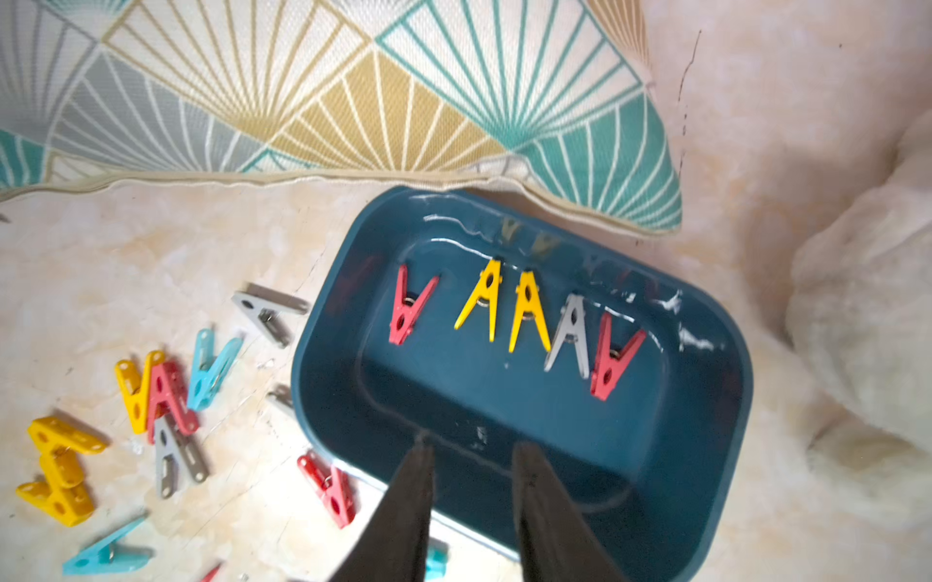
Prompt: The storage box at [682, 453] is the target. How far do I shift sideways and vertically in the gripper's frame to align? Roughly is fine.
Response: Right 13 cm, then down 9 cm

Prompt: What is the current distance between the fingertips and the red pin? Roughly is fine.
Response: 19 cm

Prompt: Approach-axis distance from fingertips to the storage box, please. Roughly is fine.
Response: 8 cm

